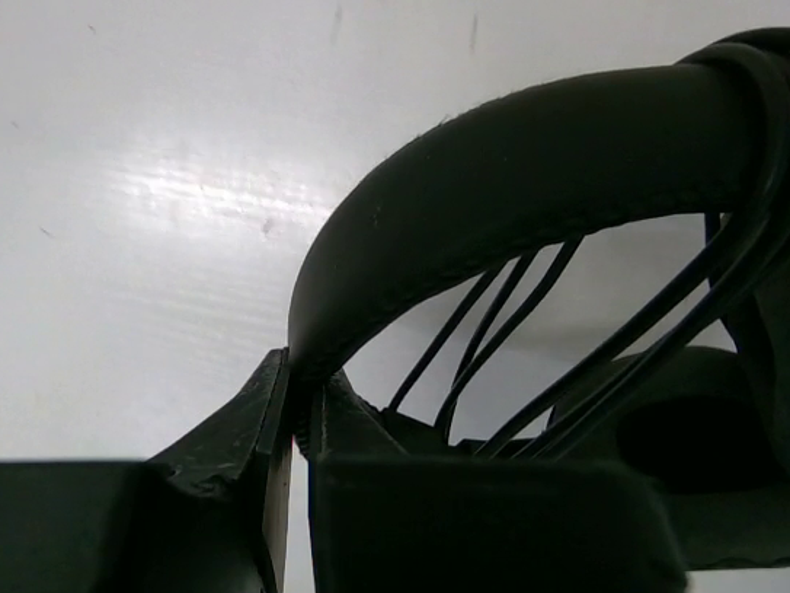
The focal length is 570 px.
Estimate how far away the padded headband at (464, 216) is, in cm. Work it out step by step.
Actual span: about 8.3 cm
Opposite edges: (295, 287), (749, 98)
Span in pixels = sqrt((749 - 295)^2 + (287 - 98)^2) = 492 px
Depth = focal length * actual span / span in pixels = 570 * 8.3 / 492 = 9.6 cm
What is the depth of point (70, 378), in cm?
30.8
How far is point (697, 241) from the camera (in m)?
0.267
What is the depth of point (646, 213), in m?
0.083
